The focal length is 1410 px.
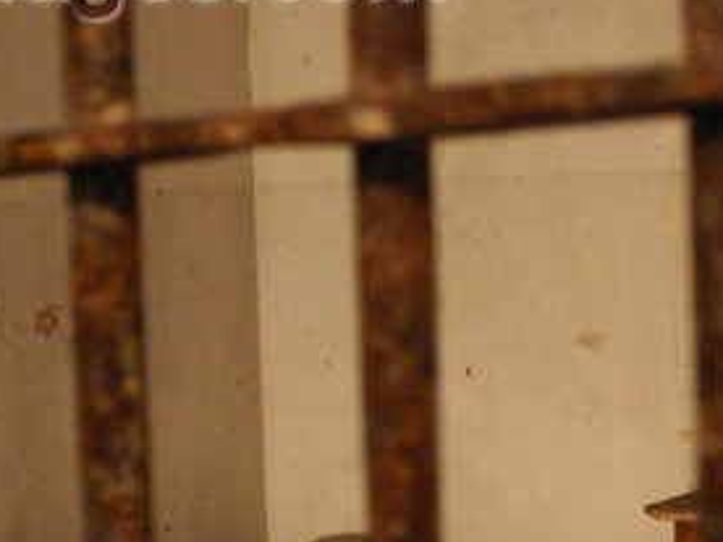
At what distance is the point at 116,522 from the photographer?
0.64m

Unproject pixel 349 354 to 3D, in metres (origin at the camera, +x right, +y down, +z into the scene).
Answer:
(-0.02, 0.18, 2.95)

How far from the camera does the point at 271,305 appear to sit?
3073 millimetres

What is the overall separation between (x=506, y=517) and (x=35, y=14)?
1.32 m

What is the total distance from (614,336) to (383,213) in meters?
2.10

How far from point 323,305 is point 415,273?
2.42 m

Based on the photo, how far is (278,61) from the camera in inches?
120

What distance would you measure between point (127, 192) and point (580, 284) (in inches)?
82.0

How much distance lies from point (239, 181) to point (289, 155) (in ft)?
0.46

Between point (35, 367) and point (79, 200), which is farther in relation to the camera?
point (35, 367)

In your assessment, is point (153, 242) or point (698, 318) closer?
point (698, 318)

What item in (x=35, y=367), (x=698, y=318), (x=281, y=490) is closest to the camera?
(x=698, y=318)

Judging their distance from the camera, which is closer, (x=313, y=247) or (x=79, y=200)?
(x=79, y=200)

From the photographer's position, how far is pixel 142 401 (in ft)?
2.13

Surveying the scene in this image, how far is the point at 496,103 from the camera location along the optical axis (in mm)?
523

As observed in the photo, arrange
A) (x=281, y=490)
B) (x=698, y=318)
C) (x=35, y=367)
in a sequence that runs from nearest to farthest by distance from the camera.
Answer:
(x=698, y=318) → (x=35, y=367) → (x=281, y=490)

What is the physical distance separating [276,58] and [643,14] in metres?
0.84

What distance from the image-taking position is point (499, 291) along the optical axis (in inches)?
108

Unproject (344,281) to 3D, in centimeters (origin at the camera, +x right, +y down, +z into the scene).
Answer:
(-4, 2, 292)

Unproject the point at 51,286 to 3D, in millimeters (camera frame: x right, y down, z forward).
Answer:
(-579, 30, 2639)

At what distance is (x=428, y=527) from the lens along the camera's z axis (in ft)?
1.89

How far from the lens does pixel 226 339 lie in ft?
9.87

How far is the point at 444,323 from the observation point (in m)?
2.83
